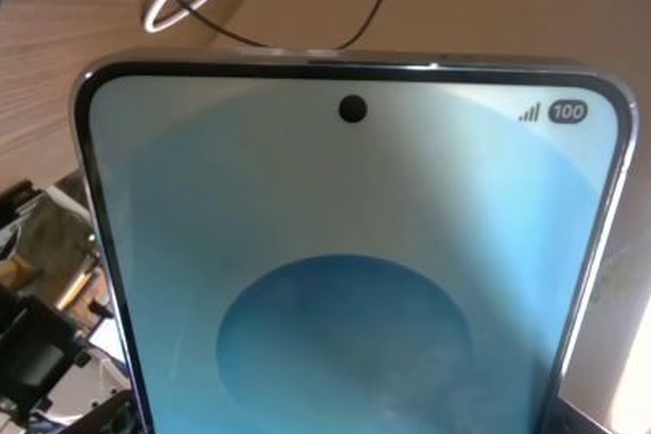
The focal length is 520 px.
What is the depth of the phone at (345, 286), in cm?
7.6
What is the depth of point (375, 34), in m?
0.808
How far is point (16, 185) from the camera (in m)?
0.542
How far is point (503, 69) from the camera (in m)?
0.063
